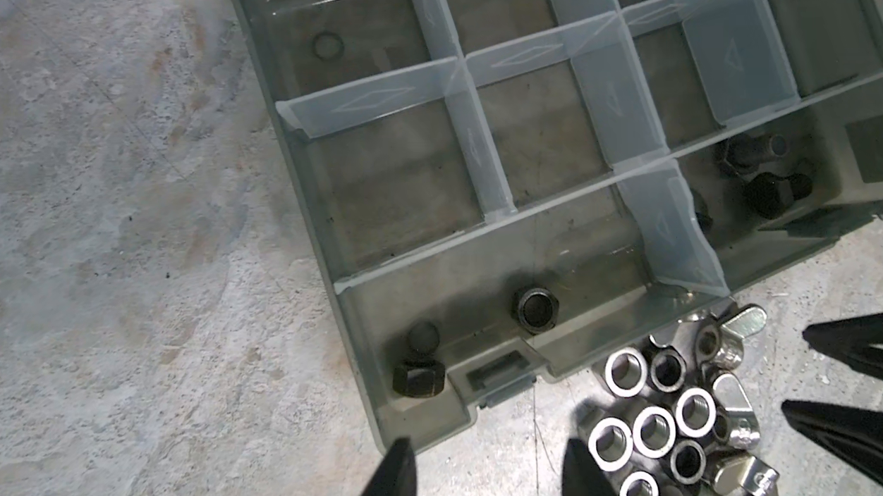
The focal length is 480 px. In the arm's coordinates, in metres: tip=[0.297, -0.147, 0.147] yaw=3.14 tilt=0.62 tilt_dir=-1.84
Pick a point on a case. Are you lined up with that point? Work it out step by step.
Case: pixel (392, 179)
Going straight down, the gripper lands at: (429, 341)
Gap right in the image ≈ -0.018 m
Gap up in the image ≈ 0.074 m
Image right, in the arm's axes = (cos(yaw), sin(yaw)) = (cos(3.14), sin(3.14)) = (-1.000, 0.002)
Image up, in the arm's axes = (-sin(yaw), cos(yaw)) = (-0.002, -1.000)
Move = gap right * image right + gap up * image up = -0.018 * (-1.000, 0.002) + 0.074 * (-0.002, -1.000) = (0.018, -0.074) m
Goal = tip + move = (0.297, -0.147) + (0.018, -0.074) = (0.315, -0.221) m
Distance to move = sqrt(0.018^2 + (-0.074)^2) = 0.076 m
Lined up (within 0.02 m)? 0.076 >= 0.02, so no
